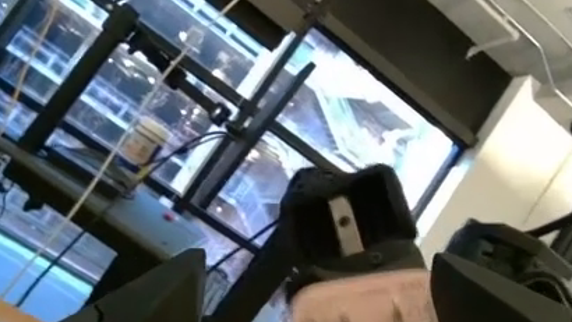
How do point (126, 166) and point (544, 202) compare, which is closer to the camera?
Answer: point (126, 166)
What's the distance from my viewpoint to point (236, 16)? Report lengths in m. Just the number.
Answer: 3.29
Could you check if point (430, 82) is closer to the camera than 5 metres?
Answer: Yes
What distance is point (346, 14) from the camera at? Report lengths in m. Just the number.
Answer: 3.42
So how far away from us is point (235, 209) in this picture? Report lengths in m. Just the number.
Answer: 3.35
Work out how far point (279, 7) is from the camera's viewpoint. Report lengths in m. Just the number.
Answer: 3.30
I need the actual distance from point (126, 166) to point (544, 202), not the on-screen one. Report lengths in m. Just the number.
Answer: 3.24
